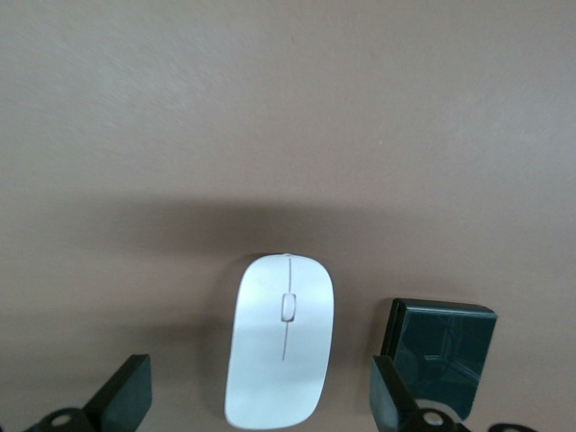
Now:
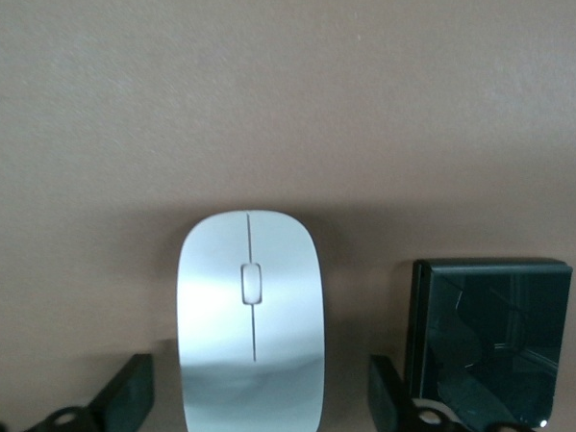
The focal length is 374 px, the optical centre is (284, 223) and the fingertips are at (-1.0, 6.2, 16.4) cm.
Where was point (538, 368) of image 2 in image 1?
[467, 380]
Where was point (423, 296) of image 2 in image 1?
[397, 325]
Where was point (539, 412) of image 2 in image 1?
[462, 410]
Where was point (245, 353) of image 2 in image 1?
[277, 354]
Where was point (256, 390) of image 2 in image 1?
[280, 381]
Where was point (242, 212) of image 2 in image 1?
[286, 256]
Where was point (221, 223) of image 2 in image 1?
[272, 263]
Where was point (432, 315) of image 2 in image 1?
[402, 338]
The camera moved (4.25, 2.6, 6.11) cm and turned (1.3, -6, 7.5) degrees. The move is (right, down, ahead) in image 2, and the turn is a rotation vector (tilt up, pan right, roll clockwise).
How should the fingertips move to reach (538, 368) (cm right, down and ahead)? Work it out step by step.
In image 1: (467, 380)
Lens distortion: small
Corrected for the turn = (467, 380) rotated by (-1.3, 6, -7.5) degrees = (542, 371)
Shift in x = 542 - 538 = 4 px, too small to triangulate
Depth by eye: about 17.5 cm
Right of the camera = (x - centre x) * depth / focal length = (538 - 284) * 17.5 / 374 = 11.9 cm
Down from the camera = (y - centre y) * depth / focal length = (368 - 223) * 17.5 / 374 = 6.8 cm
From the fingertips = (right, down, depth) - fingertips = (11.9, 6.8, 17.5) - (-1.0, 6.2, 16.4) = (12.9, 0.6, 1.1) cm
Is that point where the fingertips would close? no
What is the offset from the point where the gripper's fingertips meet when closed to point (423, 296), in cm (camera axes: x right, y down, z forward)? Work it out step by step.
In image 1: (397, 325)
Lens distortion: small
Corrected for the turn = (397, 325) rotated by (-1.3, 6, -7.5) degrees = (456, 319)
Shift in x = 456 - 423 = 33 px
Pixels from centre = 456 - 284 = 172 px
Depth = (focal length * move right - pixels from centre * move ahead) / shift = (374 * 4.25 - 172 * 6.11) / 33 = (1589.5 - 1050.92) / 33 = 538.58 / 33 = 16.3 cm
Right of the camera = (x - centre x) * depth / focal length = (423 - 284) * 16.3 / 374 = 6.1 cm
Down from the camera = (y - centre y) * depth / focal length = (296 - 223) * 16.3 / 374 = 3.2 cm
From the fingertips = (right, down, depth) - fingertips = (6.1, 3.2, 16.3) - (-1.0, 6.2, 16.4) = (7.1, -3.0, -0.1) cm
Is that point where the fingertips would close? no
